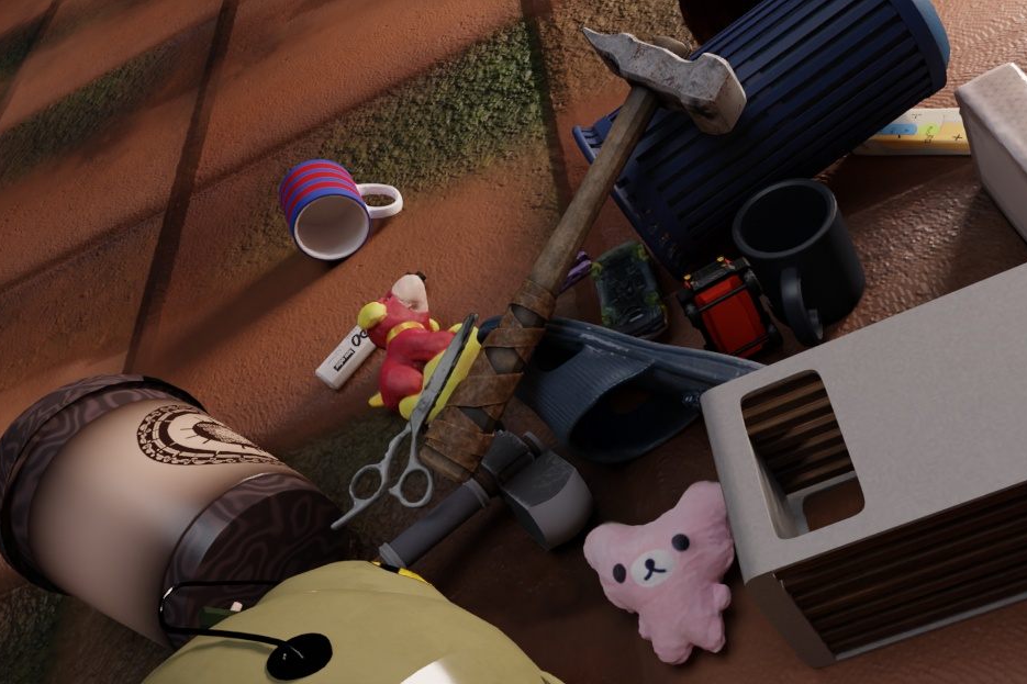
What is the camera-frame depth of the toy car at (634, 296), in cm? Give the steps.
Edges: (617, 246), (650, 340)
Real size across the view ≈ 7.6 cm
Size in the image = √((650 − 617)² + (340 − 246)²) = 100 px
Focal length ≈ 1010 px
Distance = focal length × real size / size in the image = 1010 × 7.6 / 100 = 76.8 cm
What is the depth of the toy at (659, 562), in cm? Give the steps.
Edges: (616, 522), (679, 665)
Real size across the view ≈ 9.1 cm
Size in the image = √((679 − 616)² + (665 − 522)²) = 156 px
Distance = focal length × real size / size in the image = 1010 × 9.1 / 156 = 58.9 cm
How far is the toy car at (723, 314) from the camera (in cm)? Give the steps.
Edges: (706, 265), (753, 358)
Real size across the view ≈ 6.9 cm
Size in the image = √((753 − 706)² + (358 − 265)²) = 104 px
Distance = focal length × real size / size in the image = 1010 × 6.9 / 104 = 67.0 cm
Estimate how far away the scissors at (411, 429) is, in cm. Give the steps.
Edges: (476, 325), (332, 529)
Real size across the view ≈ 17.1 cm
Size in the image = √((476 − 332)² + (529 − 325)²) = 250 px
Distance = focal length × real size / size in the image = 1010 × 17.1 / 250 = 69.1 cm
